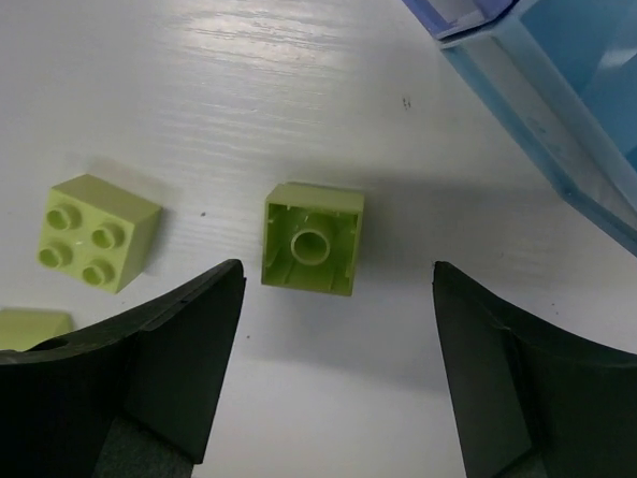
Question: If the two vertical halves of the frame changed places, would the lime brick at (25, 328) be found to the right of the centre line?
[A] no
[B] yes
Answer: B

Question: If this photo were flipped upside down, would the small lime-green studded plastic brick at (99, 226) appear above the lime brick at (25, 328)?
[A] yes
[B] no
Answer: B

